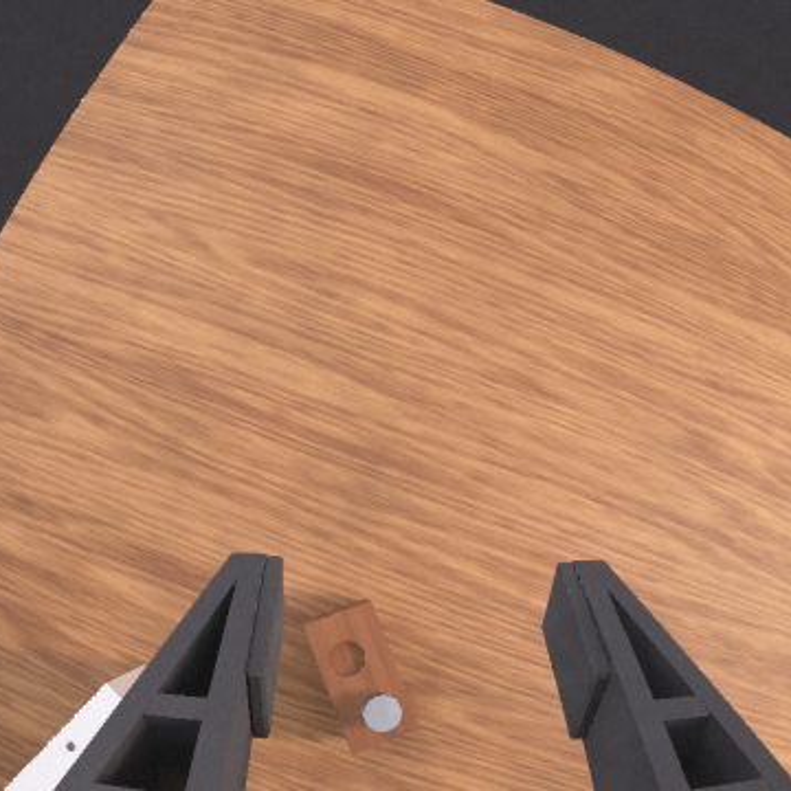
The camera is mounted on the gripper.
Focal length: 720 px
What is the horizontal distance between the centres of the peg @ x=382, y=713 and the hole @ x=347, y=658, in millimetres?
27 mm.

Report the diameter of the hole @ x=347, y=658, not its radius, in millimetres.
16 mm.

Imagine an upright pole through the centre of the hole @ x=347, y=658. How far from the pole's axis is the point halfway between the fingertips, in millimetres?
33 mm.

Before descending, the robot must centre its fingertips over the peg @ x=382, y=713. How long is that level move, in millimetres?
59 mm.

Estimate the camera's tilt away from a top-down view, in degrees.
17 degrees.

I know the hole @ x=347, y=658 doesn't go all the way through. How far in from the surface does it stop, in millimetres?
4 mm.

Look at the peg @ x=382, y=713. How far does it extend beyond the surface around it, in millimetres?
12 mm.

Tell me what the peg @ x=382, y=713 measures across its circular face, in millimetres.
16 mm.

